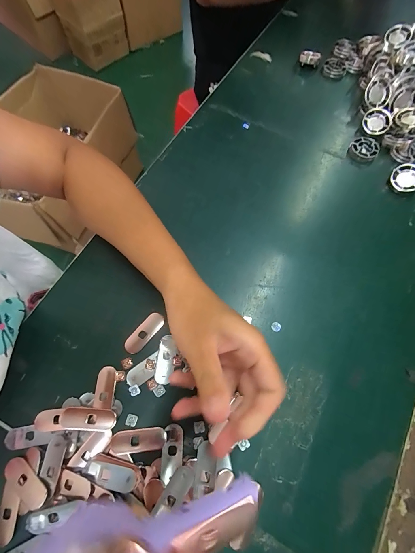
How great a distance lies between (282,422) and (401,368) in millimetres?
139

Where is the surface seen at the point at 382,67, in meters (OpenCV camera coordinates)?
(0.266, -0.311, 0.403)

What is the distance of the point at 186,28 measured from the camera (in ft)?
5.447

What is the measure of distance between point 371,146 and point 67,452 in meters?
0.524

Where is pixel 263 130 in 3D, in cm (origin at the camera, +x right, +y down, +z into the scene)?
(8.6, -21.2, 39.0)

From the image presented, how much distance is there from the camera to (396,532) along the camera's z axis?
0.615 ft

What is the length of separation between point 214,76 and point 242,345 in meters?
0.742

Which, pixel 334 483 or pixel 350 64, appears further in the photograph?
pixel 350 64

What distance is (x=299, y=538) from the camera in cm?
18.6

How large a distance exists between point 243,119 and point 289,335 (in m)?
0.330

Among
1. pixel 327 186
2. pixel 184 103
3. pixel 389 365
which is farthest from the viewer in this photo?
pixel 184 103

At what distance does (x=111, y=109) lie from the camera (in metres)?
1.101

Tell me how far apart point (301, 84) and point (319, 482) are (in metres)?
0.558

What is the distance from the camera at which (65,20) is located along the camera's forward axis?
4.965ft

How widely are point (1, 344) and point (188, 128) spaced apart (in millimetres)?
361

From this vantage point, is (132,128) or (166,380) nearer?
(166,380)

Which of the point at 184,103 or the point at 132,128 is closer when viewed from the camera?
the point at 184,103

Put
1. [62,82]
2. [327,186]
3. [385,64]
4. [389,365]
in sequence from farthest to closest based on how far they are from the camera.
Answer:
[62,82] > [385,64] > [327,186] > [389,365]

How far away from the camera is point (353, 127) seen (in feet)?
1.317

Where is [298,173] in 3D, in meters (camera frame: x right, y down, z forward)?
(0.131, -0.142, 0.365)

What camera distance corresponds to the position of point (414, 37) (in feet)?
1.512

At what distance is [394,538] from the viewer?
0.186 m

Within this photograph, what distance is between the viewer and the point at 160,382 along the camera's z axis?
0.236 meters
